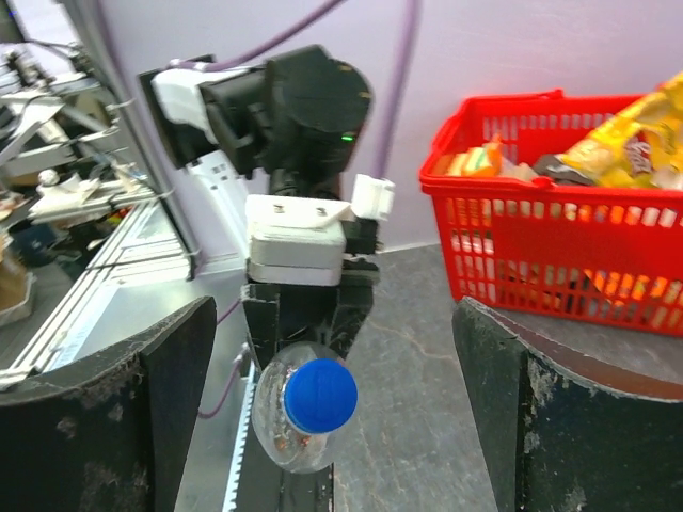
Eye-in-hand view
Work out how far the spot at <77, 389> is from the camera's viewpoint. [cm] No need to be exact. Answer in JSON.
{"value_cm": 7}

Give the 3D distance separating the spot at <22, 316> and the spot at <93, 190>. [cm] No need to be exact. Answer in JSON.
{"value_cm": 149}

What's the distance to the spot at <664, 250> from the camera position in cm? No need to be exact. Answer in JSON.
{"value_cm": 47}

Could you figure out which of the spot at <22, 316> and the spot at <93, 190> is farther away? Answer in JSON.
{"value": "spot at <22, 316>"}

